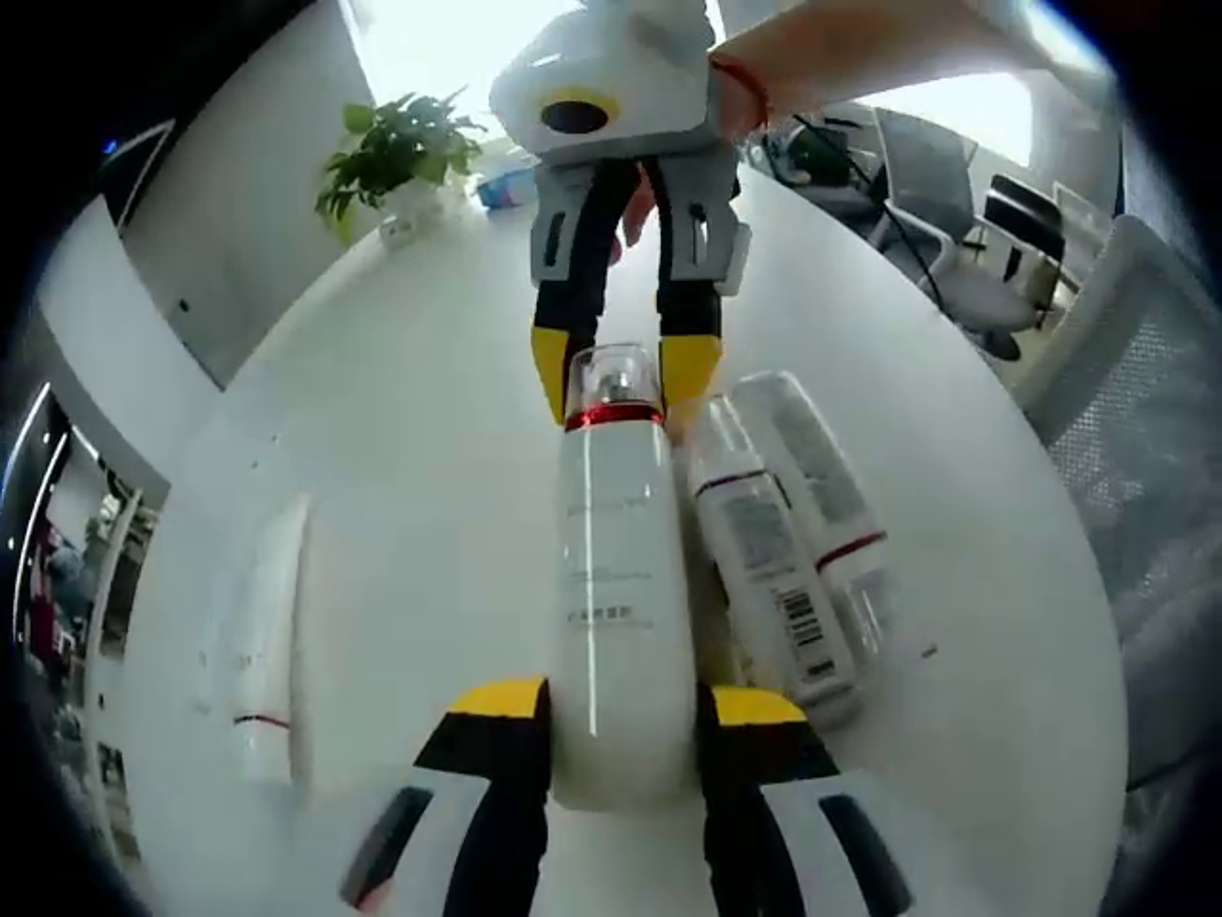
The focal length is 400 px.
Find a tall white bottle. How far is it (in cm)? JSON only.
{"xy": [621, 677], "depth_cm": 9.2}
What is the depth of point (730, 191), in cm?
11.8
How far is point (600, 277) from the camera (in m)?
0.170
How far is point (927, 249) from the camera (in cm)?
71.9
